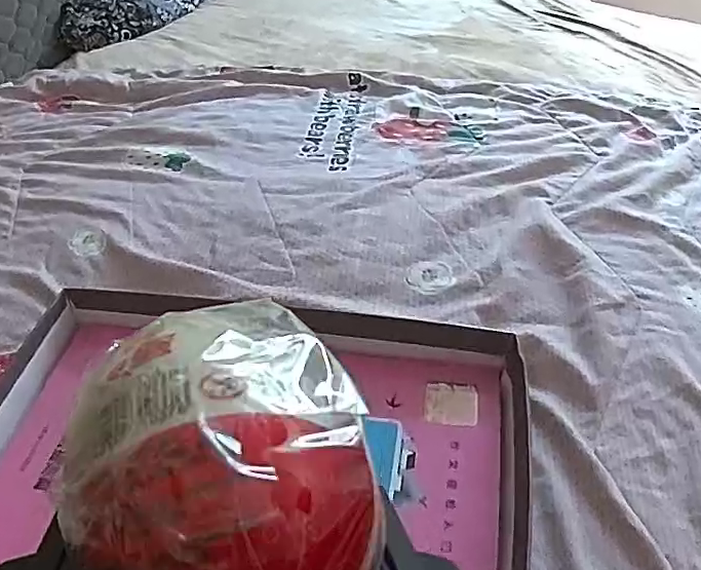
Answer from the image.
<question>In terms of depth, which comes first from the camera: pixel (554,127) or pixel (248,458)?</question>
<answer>Pixel (248,458)</answer>
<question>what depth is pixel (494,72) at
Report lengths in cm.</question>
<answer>84.2 cm</answer>
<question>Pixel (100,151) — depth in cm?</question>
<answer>61.4 cm</answer>
